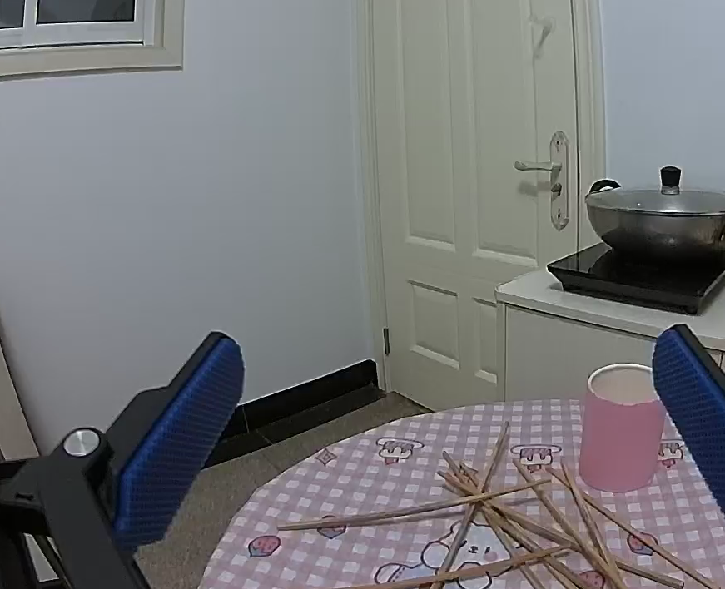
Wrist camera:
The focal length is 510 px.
1. The closed door at 487,106 nearer to the lens than the pink cup at 621,438?
1: No 2: Yes
1
2. Distance of the spot at pixel 21,239 from the lens?
1: 274 cm 2: 128 cm
2
3. Is the distance from the camera to the spot at pixel 129,428 smaller than the distance from the camera to the spot at pixel 223,207?
1: No 2: Yes
2
4. How far back from the spot at pixel 295,491 is the spot at pixel 286,254 along the optical axis?
1: 495 cm 2: 255 cm 3: 961 cm 4: 131 cm
4
5. Distance of the spot at pixel 21,239 relative to the spot at pixel 223,207?
1: 133 cm 2: 68 cm 3: 258 cm
2
6. How far off is the spot at pixel 27,240 from whoever took this picture?
1: 129 cm 2: 76 cm 3: 27 cm 4: 45 cm
1
